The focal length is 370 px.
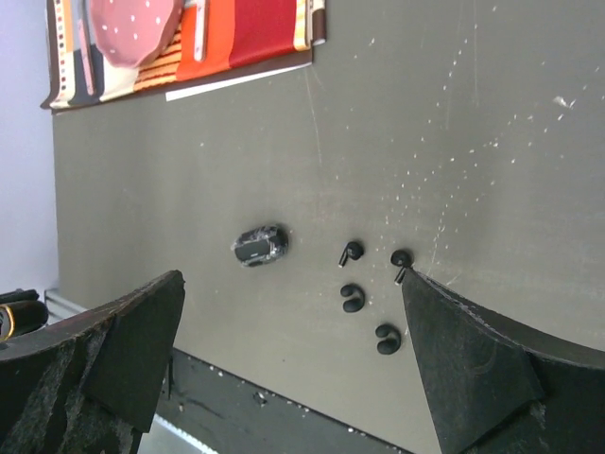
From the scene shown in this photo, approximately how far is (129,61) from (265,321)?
0.399m

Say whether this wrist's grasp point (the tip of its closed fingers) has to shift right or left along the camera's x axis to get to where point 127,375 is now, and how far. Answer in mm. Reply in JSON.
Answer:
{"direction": "left", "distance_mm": 44}

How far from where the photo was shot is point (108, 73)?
55.7 centimetres

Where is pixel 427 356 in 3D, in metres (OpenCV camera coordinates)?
(0.041, 0.042, 0.122)

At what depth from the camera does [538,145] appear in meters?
0.268

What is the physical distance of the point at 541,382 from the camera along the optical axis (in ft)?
0.216

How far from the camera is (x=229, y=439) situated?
0.472 metres

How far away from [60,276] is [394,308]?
2.177 feet

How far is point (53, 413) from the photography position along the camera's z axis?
2.74 inches

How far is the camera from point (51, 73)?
0.660 meters

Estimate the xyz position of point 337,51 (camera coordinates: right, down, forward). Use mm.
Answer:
(33, -170, 351)

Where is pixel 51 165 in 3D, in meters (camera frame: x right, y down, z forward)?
(-0.483, -0.123, 0.705)

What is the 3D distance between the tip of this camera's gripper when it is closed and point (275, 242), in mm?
237

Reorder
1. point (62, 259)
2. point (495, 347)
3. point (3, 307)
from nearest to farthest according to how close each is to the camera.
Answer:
point (495, 347) → point (3, 307) → point (62, 259)

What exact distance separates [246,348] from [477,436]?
38.9 cm

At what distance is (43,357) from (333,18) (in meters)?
0.369

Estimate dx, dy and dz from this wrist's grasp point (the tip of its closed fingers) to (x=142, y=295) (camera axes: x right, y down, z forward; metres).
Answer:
(-0.044, -0.001, -0.038)

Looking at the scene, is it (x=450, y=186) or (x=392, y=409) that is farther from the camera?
(x=392, y=409)

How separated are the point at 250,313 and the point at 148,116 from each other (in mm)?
310

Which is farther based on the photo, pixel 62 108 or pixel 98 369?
pixel 62 108

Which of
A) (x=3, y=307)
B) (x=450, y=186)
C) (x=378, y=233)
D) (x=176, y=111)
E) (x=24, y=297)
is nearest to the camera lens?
(x=3, y=307)

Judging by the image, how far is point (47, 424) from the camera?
0.068m

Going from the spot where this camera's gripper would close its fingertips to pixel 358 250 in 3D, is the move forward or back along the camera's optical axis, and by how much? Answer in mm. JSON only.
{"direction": "forward", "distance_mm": 199}

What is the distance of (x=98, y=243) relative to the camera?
2.030 ft

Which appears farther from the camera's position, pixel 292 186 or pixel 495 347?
pixel 292 186

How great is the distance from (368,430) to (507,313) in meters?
0.182

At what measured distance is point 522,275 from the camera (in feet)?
0.922
